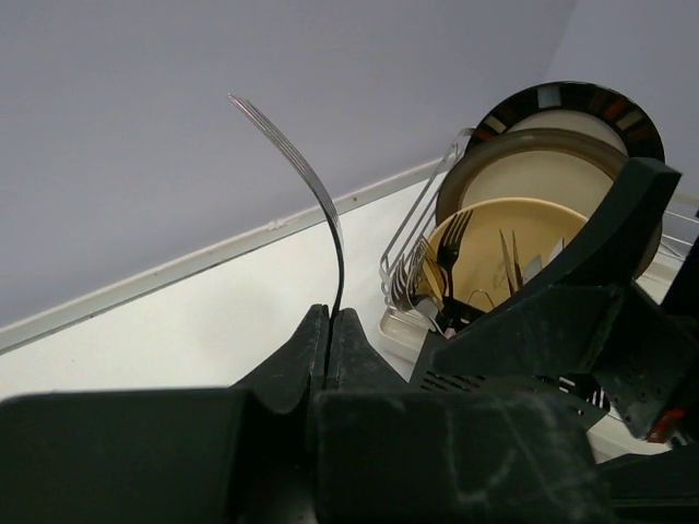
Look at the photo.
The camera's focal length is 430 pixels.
[request] Which one's nearer, the point at (340,71) or the point at (576,52)?
[a] the point at (340,71)
[b] the point at (576,52)
[reply] a
[request] Find the distance between the point at (294,189) and the camera.
[a] 33.6 cm
[b] 124.8 cm
[c] 240.4 cm
[d] 64.7 cm
[reply] d
[request] What's the z-distance of the point at (665,369) from the camera?
[a] 7.2 cm
[b] 15.7 cm
[c] 34.3 cm
[reply] b
[request] In this photo, does the point at (121,24) lie less than 60 cm from the point the shot was taken from?
[a] Yes
[b] No
[reply] a
[request] Work out how far the point at (551,278) is from the camera's viewpoint.
[a] 9.8 cm
[b] 17.5 cm
[reply] b
[request] What is the true 3D distance from the point at (294,189) to the point at (551,278)?
[a] 26.7 cm
[b] 51.7 cm
[reply] b
[request] How far off is the point at (40,25) from whoever took this picture?
[a] 52.8 cm
[b] 15.6 cm
[c] 35.2 cm
[d] 23.4 cm
[reply] c
